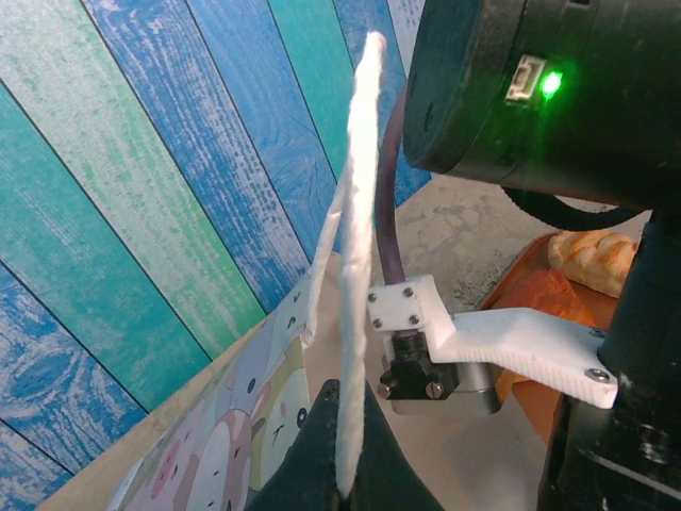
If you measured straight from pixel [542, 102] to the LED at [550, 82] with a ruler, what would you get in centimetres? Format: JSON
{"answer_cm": 0.3}
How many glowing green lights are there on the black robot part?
There is one glowing green light.
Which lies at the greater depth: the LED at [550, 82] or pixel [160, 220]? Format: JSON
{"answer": "pixel [160, 220]"}
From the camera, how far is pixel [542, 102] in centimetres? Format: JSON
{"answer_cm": 7.2}
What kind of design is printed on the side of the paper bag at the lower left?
Cartoon animal faces
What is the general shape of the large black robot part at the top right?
Cylindrical
